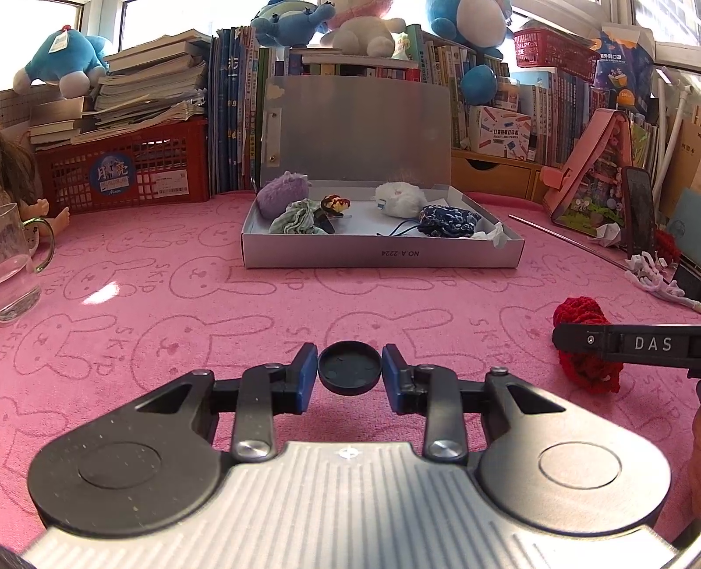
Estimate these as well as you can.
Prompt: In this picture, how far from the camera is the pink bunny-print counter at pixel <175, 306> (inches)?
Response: approx. 9.6 inches

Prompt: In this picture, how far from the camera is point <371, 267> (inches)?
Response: approx. 12.5 inches

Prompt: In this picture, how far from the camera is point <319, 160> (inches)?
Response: approx. 19.8 inches

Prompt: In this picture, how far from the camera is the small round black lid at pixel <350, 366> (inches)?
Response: approx. 6.2 inches

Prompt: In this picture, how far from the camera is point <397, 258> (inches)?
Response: approx. 12.4 inches

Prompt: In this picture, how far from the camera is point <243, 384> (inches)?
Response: approx. 3.5 inches

